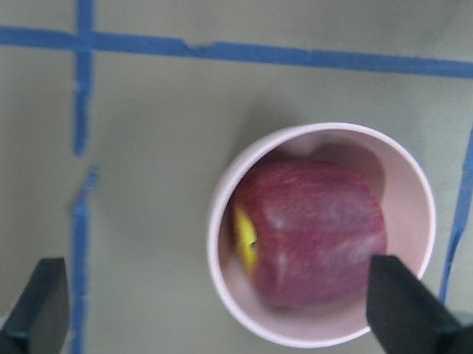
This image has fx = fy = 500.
> What distance is the small deep pink bowl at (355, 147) from the robot's fingertips?
5.8 inches
> What distance is the apple from the robot's fingertips?
3.6 inches
